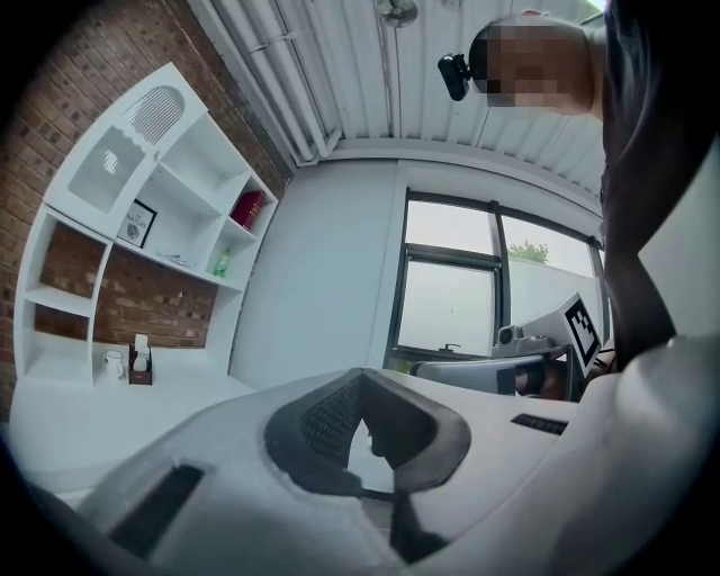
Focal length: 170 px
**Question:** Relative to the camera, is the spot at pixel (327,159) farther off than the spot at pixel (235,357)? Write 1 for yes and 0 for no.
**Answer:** 1

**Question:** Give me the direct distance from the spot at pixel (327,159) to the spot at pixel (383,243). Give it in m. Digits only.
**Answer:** 1.13

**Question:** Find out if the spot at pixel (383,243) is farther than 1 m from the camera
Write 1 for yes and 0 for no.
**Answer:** 1

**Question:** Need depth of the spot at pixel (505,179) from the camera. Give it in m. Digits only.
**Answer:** 1.17

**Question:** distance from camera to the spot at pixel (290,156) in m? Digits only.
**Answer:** 1.43

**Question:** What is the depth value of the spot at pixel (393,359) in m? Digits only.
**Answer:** 1.23

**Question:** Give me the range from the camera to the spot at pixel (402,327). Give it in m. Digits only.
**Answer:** 1.30

